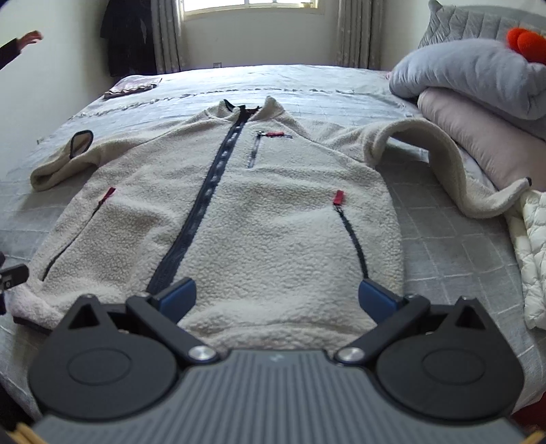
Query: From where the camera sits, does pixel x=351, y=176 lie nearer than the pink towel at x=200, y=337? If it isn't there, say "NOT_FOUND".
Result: NOT_FOUND
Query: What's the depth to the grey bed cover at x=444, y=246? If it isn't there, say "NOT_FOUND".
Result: Close to 30.4 centimetres.
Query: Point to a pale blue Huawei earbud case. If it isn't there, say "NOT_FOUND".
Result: NOT_FOUND
